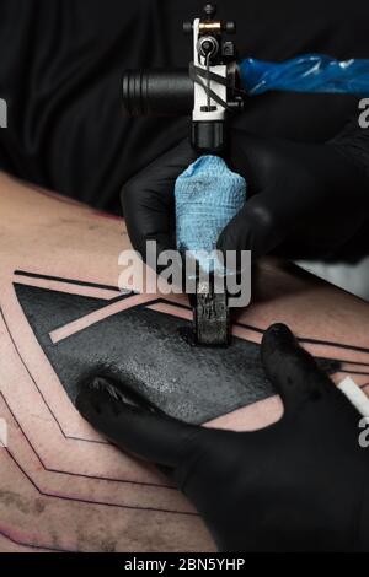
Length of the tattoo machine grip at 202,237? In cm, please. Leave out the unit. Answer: 9.0
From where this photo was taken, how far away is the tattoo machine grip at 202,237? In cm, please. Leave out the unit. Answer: 49.8
